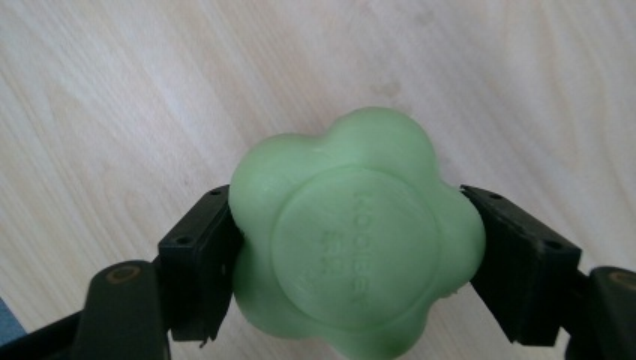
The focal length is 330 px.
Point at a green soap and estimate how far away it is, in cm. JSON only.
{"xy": [365, 236], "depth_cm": 6.7}
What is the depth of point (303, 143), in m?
0.074
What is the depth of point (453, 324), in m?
0.142
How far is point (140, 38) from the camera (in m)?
0.131
